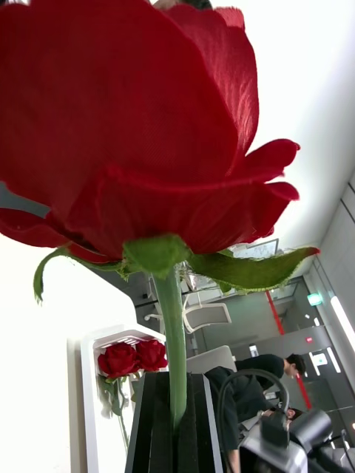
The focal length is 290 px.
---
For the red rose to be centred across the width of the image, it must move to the right.
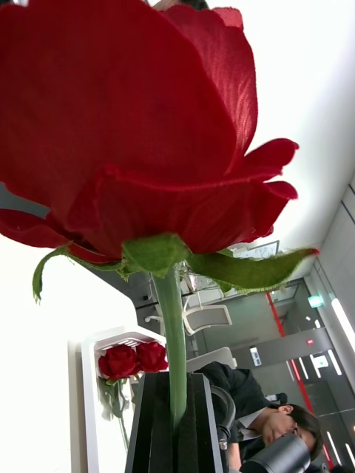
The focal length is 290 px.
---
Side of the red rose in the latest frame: left.
